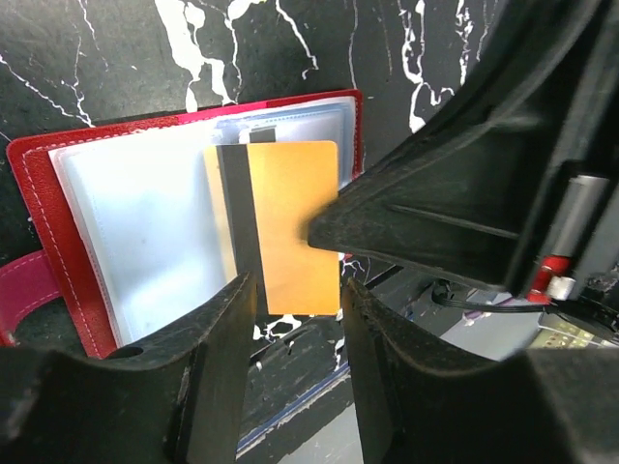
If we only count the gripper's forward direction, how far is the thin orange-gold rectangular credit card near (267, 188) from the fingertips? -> 3.4 cm
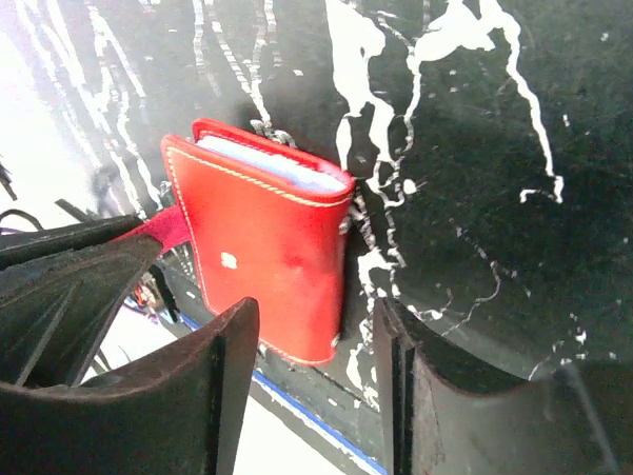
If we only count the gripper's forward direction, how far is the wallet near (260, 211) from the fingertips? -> 2.4 cm
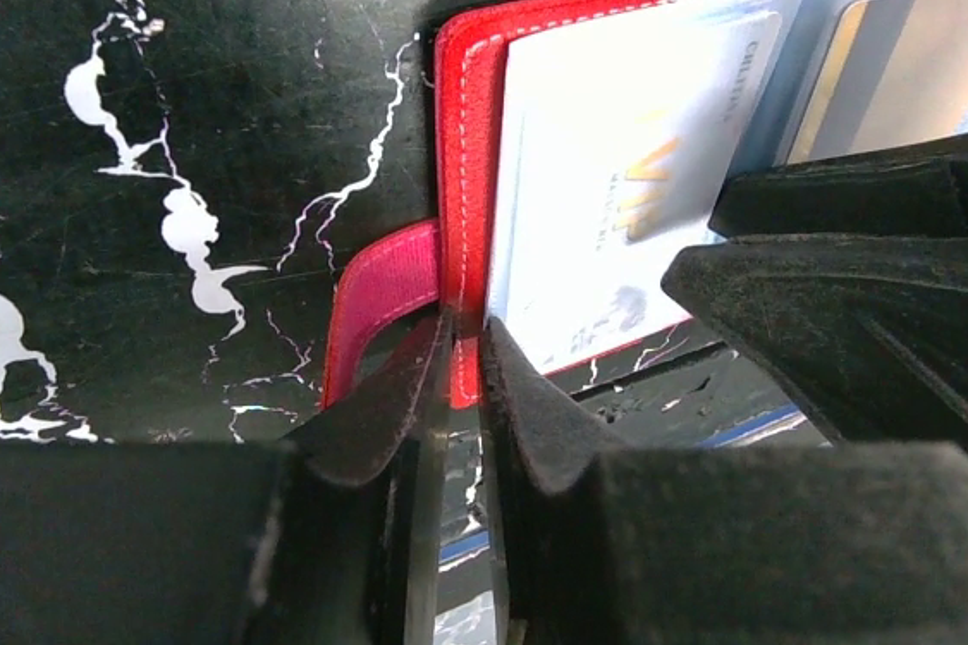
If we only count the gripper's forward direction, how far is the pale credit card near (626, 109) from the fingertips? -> 1.7 cm
